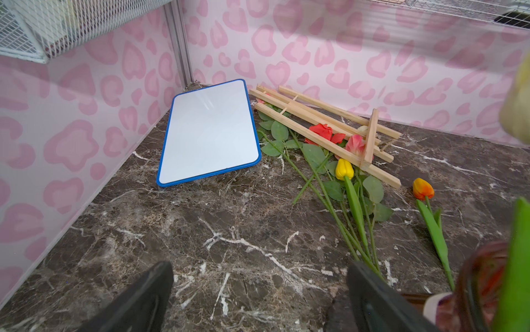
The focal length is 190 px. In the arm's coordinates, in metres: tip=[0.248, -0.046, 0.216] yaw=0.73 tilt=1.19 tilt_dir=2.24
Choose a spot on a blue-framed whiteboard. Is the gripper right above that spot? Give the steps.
Blue-framed whiteboard: at (210, 142)
Spot straight below the gripper: (238, 313)
Error right in the image ≈ -0.081 m
Error up in the image ≈ 0.275 m
Image right, in the arm's axes = (cos(yaw), sin(yaw)) = (cos(0.73), sin(0.73)) = (0.745, 0.667)
Image up, in the arm's axes = (-sin(yaw), cos(yaw)) = (-0.667, 0.745)
Move = error right × image right + error up × image up = -0.081 × (0.745, 0.667) + 0.275 × (-0.667, 0.745) = (-0.244, 0.151) m
Goal = tip + move = (0.248, -0.046) + (-0.244, 0.151) = (0.004, 0.105) m
Length of the move = √((-0.244)² + 0.151²) = 0.287 m
Lined up (within 0.02 m)? 0.287 ≥ 0.02, so no
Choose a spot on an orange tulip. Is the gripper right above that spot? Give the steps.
Orange tulip: at (422, 189)
Spot straight below the gripper: (238, 313)
Error right in the image ≈ 0.354 m
Error up in the image ≈ 0.186 m
Image right, in the arm's axes = (cos(yaw), sin(yaw)) = (cos(0.73), sin(0.73)) = (0.745, 0.667)
Image up, in the arm's axes = (-sin(yaw), cos(yaw)) = (-0.667, 0.745)
Move = error right × image right + error up × image up = 0.354 × (0.745, 0.667) + 0.186 × (-0.667, 0.745) = (0.140, 0.375) m
Goal = tip + move = (0.248, -0.046) + (0.140, 0.375) = (0.388, 0.329) m
Length of the move = √(0.140² + 0.375²) = 0.400 m
Lined up (within 0.02 m)? 0.400 ≥ 0.02, so no
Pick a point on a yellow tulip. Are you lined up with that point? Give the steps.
Yellow tulip: at (345, 170)
Spot straight below the gripper: (238, 313)
Error right in the image ≈ 0.199 m
Error up in the image ≈ 0.218 m
Image right, in the arm's axes = (cos(yaw), sin(yaw)) = (cos(0.73), sin(0.73)) = (0.745, 0.667)
Image up, in the arm's axes = (-sin(yaw), cos(yaw)) = (-0.667, 0.745)
Move = error right × image right + error up × image up = 0.199 × (0.745, 0.667) + 0.218 × (-0.667, 0.745) = (0.003, 0.295) m
Goal = tip + move = (0.248, -0.046) + (0.003, 0.295) = (0.251, 0.249) m
Length of the move = √(0.003² + 0.295²) = 0.295 m
Lined up (within 0.02 m)? 0.295 ≥ 0.02, so no
